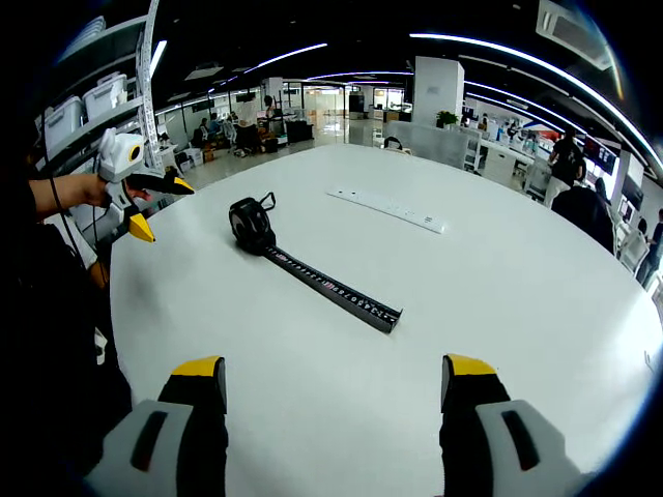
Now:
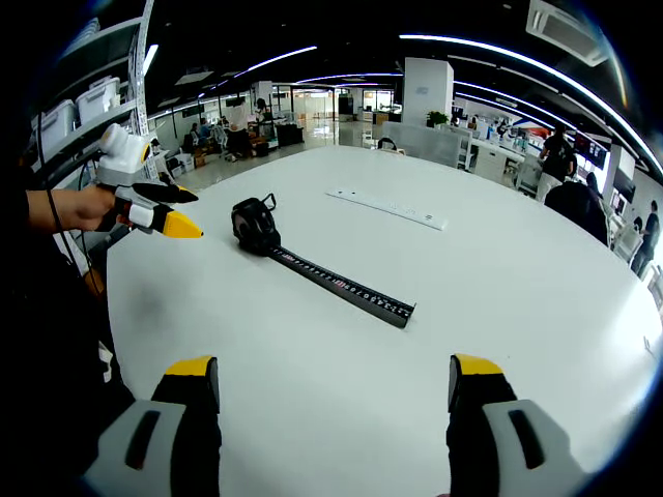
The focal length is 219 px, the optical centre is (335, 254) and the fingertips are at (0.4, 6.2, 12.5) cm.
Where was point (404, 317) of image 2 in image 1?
[390, 322]
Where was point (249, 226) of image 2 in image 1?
[244, 225]
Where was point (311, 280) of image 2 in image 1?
[302, 281]
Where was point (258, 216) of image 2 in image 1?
[253, 216]
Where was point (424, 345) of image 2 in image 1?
[412, 350]
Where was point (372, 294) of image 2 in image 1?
[360, 297]
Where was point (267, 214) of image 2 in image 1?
[262, 214]
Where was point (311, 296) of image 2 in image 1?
[302, 298]
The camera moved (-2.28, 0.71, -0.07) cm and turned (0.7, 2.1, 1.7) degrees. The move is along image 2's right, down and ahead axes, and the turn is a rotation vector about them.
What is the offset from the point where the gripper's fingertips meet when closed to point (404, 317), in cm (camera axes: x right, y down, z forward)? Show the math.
In image 1: (390, 322)
Lens distortion: too large to triangulate
Estimated depth ≈ 23.8 cm
Right of the camera ≈ 8.0 cm
Down from the camera ≈ 7.2 cm
From the fingertips = (right, down, depth) - fingertips = (8.0, 7.2, 23.8) - (0.4, 6.2, 12.5) = (7.6, 1.0, 11.3) cm
Between the fingers? no
